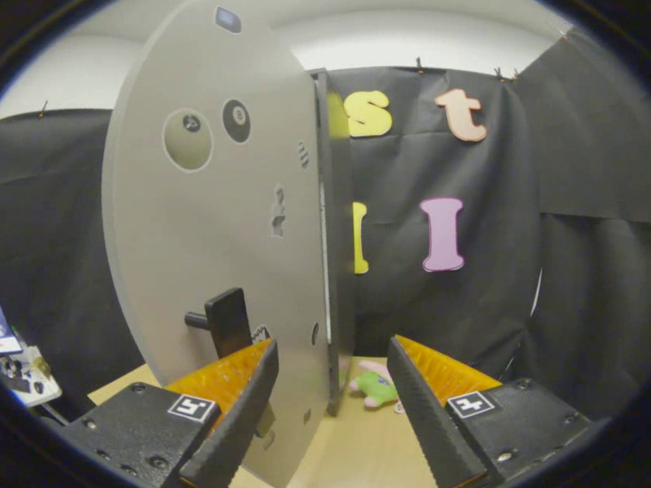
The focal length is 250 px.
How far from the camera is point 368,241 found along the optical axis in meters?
0.935

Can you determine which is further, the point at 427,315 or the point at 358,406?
the point at 427,315

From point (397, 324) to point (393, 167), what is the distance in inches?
28.11

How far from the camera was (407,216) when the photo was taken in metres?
0.890

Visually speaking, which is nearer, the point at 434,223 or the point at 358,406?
the point at 358,406

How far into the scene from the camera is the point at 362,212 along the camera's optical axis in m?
0.932

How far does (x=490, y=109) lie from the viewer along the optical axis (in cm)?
72.8

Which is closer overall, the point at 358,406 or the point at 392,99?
the point at 358,406

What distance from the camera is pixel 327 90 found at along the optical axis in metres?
0.380

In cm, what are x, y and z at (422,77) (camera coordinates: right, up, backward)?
(42.8, 83.7, -79.0)

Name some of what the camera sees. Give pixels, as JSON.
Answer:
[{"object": "wooden floor", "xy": [355, 458]}, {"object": "grey shoe cabinet door", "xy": [208, 218]}]

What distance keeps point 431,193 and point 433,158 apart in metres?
0.160

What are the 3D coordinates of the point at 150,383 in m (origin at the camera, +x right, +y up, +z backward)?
(-0.658, -0.603, -0.604)

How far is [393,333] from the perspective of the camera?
0.951m

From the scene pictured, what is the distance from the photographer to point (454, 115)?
2.574 feet

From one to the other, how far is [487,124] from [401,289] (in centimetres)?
87.6

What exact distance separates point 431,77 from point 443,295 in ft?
3.548

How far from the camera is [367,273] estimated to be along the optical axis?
946mm
